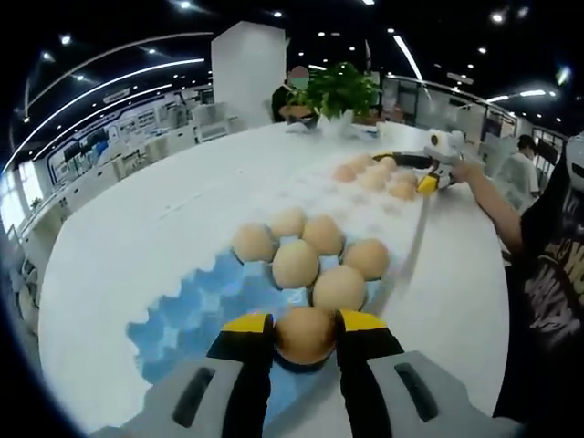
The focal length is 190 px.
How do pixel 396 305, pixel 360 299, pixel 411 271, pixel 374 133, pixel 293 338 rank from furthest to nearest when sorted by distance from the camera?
1. pixel 374 133
2. pixel 411 271
3. pixel 396 305
4. pixel 360 299
5. pixel 293 338

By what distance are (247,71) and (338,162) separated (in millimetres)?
3340

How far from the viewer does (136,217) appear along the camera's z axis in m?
0.319

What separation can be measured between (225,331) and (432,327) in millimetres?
187

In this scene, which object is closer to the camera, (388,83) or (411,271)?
(411,271)

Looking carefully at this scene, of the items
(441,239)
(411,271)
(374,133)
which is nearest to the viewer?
(411,271)

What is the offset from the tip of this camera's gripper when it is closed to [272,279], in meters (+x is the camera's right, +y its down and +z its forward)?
(-0.021, 0.000, 0.038)

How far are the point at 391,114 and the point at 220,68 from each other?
14.750ft

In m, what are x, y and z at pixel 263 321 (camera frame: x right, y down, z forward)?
(-0.019, 0.053, 0.092)

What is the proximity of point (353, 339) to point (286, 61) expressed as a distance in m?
4.290

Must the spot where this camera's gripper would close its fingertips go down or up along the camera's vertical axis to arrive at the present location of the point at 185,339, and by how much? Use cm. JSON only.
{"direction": "down", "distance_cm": 4.2}

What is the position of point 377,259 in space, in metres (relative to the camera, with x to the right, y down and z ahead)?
(0.069, 0.033, 0.159)

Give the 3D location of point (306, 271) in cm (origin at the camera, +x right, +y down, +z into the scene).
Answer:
(0.5, 3.9, 15.0)

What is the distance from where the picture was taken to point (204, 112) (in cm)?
222.1

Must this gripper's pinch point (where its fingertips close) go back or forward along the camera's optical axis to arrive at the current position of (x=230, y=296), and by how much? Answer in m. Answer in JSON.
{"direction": "forward", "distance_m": 0.023}

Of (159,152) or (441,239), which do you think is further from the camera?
(159,152)

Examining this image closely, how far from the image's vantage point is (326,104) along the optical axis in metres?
0.653

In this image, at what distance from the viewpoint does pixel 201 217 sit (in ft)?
1.001

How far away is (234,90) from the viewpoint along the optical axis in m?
2.706

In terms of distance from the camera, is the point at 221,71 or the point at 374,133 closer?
the point at 374,133

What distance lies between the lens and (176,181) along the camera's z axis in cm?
46.3

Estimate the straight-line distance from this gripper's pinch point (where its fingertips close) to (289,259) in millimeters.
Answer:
36

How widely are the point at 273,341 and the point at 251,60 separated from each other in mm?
3765

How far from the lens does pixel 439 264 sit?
20.2cm

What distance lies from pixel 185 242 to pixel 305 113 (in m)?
0.878

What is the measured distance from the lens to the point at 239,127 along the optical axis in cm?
286.4

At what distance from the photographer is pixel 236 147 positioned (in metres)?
0.699
